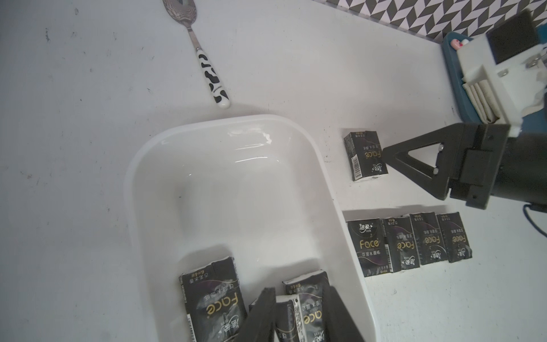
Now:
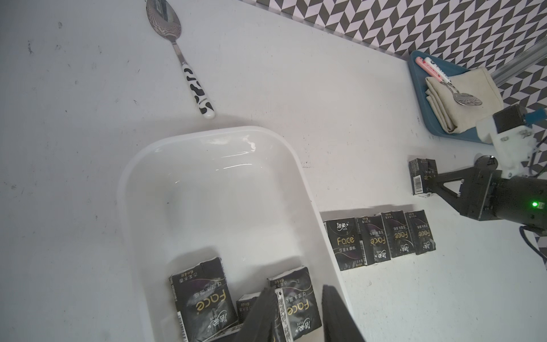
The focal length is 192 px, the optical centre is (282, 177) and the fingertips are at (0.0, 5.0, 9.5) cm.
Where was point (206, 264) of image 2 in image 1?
[218, 264]
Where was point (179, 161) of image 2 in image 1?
[190, 152]
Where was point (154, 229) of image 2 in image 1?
[164, 225]
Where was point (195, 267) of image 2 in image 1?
[206, 267]
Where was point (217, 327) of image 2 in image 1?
[228, 333]
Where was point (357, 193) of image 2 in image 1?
[382, 191]
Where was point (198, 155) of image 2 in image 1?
[211, 146]
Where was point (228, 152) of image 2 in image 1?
[242, 144]
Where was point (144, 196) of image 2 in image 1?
[154, 190]
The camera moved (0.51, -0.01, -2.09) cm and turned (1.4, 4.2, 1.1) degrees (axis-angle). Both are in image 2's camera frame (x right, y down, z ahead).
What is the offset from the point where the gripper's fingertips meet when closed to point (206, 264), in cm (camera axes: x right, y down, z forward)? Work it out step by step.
Same point in image 1: (218, 264)
Lens distortion: small
With the camera's turn undone = (218, 264) rotated by (-1.4, -4.2, -1.1) degrees = (203, 274)
Shift in y = 274 - 264 = 10 px
Pixels from centre = 274 - 177 = 97 px
Depth = (focal length · move down - pixels from centre · move ahead) / shift = (192 · (-0.01) - 97 · (-2.09)) / 10 = (-1.92 - (-202.73)) / 10 = 200.81 / 10 = 20.1 cm
Right of the camera ≈ -8.0 cm
Down from the camera ≈ 8.6 cm
From the fingertips = (right, down, depth) - fingertips = (-8.0, 8.6, 20.1) - (0.0, 5.0, 9.5) = (-8.0, 3.6, 10.6) cm
Between the fingers? no
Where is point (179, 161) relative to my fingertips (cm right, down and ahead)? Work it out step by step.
Same point in image 1: (190, 152)
Lens distortion: small
With the camera's turn undone = (190, 152) rotated by (-1.4, -4.2, -1.1) degrees = (172, 158)
Shift in x = 172 - 179 = -7 px, too small to triangulate
Depth by eye ≈ 20.6 cm
Right of the camera ≈ -11.2 cm
Down from the camera ≈ -1.6 cm
From the fingertips = (right, down, depth) - fingertips = (-11.2, -1.6, 20.6) - (0.0, 5.0, 9.5) = (-11.2, -6.6, 11.1) cm
Between the fingers? no
